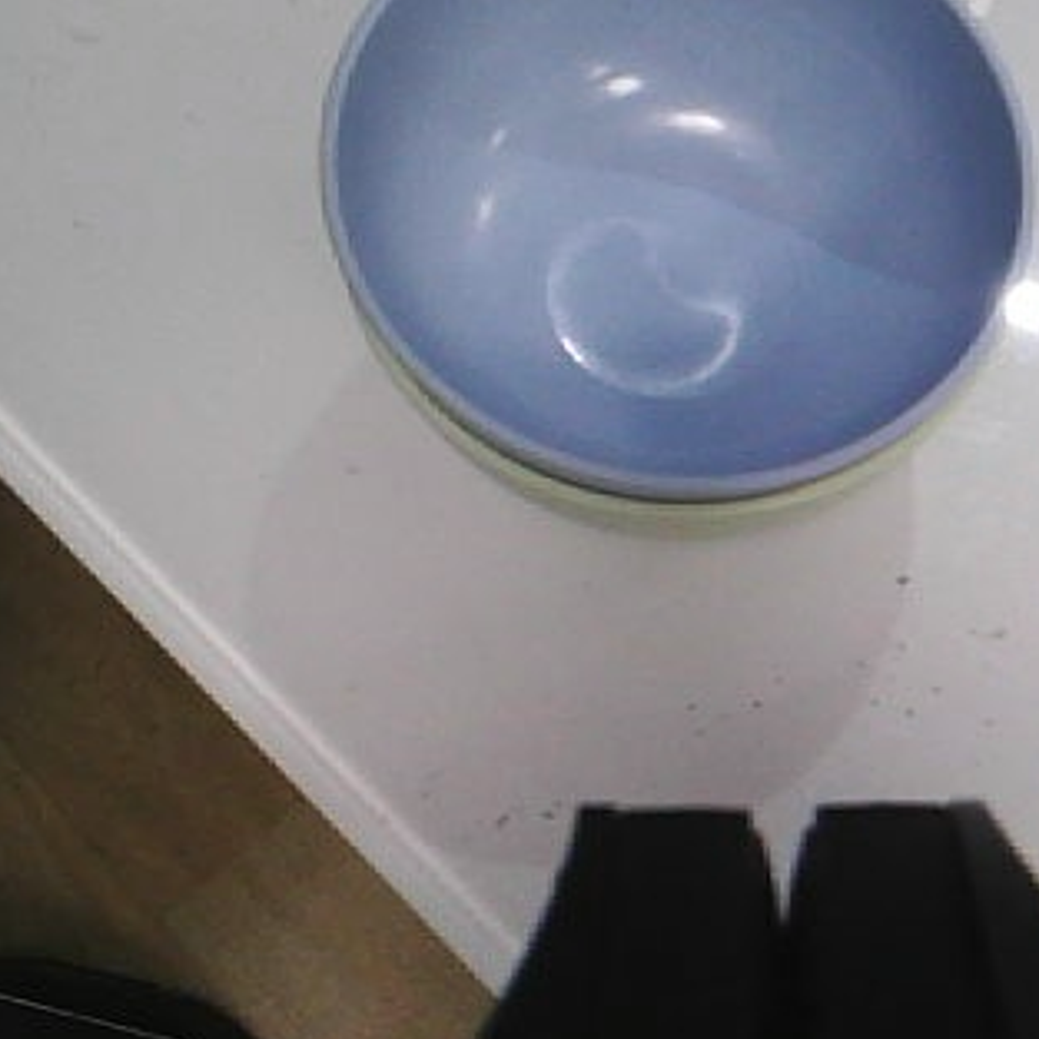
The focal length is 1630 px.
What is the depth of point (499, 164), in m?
0.354
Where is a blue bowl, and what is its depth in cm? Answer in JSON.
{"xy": [678, 177], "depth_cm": 37.1}
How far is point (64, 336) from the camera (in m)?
0.370
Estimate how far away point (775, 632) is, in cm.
35.0
